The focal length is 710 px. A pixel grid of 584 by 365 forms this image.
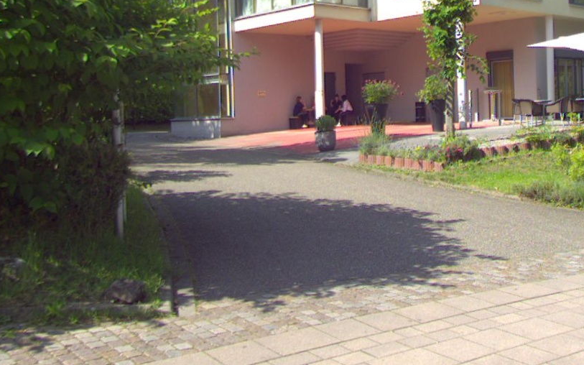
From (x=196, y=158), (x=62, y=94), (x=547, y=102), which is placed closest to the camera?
(x=62, y=94)

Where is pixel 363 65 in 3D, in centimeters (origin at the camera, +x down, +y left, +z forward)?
(-495, -319, 3088)

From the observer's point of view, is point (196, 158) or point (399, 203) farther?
point (196, 158)

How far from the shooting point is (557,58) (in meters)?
25.9

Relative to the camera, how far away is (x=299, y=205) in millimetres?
10058

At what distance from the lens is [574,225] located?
30.9ft

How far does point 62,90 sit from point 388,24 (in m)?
21.8

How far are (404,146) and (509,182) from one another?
15.2 feet

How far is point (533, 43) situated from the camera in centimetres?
2145

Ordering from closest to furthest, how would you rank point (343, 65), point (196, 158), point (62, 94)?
1. point (62, 94)
2. point (196, 158)
3. point (343, 65)

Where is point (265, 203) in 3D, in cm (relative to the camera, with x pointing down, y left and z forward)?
(28, 35, 1009)

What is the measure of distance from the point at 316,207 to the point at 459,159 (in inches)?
180

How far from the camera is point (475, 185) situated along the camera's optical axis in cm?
1242

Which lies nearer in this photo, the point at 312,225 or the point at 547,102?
the point at 312,225

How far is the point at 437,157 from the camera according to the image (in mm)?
13686

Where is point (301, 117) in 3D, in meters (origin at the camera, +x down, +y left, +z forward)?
(-2.47, -0.40, 28.01)

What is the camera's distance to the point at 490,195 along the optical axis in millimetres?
11732

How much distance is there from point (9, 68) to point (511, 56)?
2243cm

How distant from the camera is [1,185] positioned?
19.1 feet

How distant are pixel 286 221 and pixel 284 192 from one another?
7.21 ft

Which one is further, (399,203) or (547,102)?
(547,102)

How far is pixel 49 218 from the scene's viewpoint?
20.7ft

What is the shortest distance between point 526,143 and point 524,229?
5820 mm
